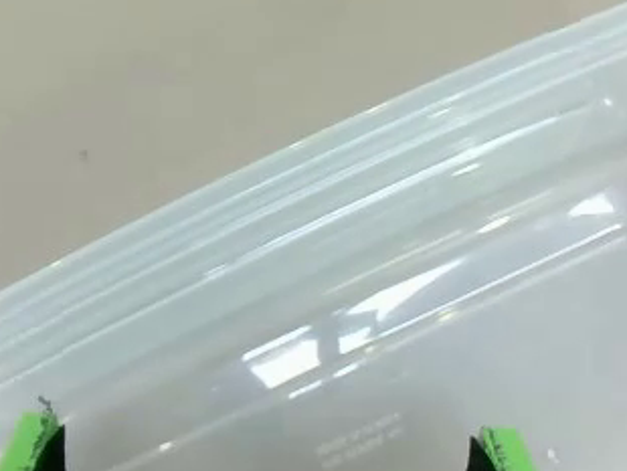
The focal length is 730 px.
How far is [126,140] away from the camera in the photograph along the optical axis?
0.22 m

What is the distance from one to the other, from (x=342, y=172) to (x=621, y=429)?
11.7 centimetres

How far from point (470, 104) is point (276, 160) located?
0.205 ft

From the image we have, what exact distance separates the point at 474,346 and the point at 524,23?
0.341 feet

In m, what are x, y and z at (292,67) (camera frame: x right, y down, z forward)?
(-0.006, -0.052, 0.223)

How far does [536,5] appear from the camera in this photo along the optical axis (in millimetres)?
227

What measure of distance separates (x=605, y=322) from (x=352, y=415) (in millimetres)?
83

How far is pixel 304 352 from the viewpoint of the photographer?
0.688ft

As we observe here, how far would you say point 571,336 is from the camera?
21.3cm

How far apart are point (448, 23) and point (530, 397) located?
0.386 feet

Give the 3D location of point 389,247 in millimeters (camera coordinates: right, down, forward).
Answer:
(22, 3, 215)

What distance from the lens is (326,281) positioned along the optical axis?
0.21m

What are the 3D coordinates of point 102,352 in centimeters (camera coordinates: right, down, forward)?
(-6.2, 3.5, 20.7)

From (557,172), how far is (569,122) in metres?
0.02

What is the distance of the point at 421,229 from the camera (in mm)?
216

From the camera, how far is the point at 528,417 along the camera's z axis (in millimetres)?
208

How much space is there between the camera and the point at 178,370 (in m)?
0.21

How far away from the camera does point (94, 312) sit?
0.684 ft
